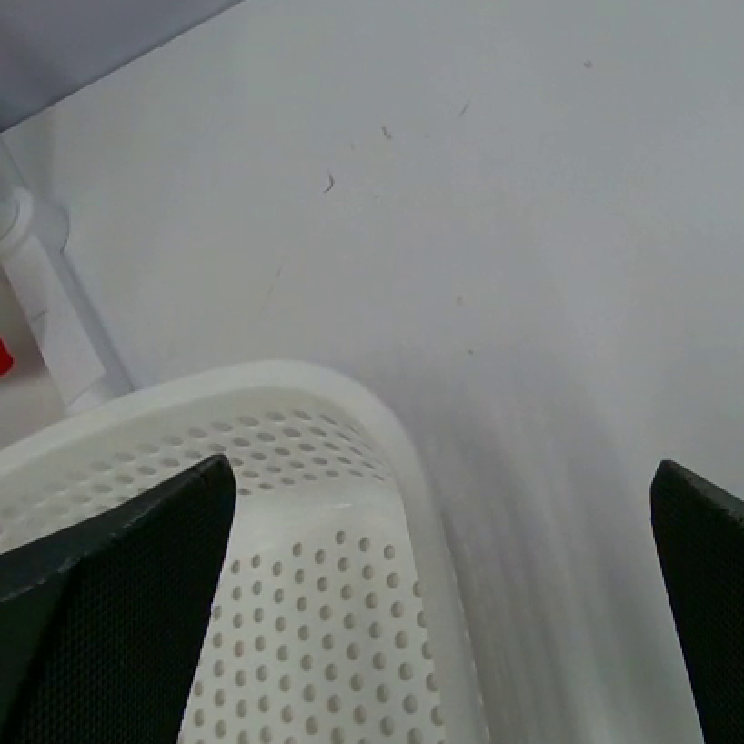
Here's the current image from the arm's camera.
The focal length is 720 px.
From the wrist camera view, how far is the white perforated basket at 335,713 from the fingertips (inches)?
Answer:
6.7
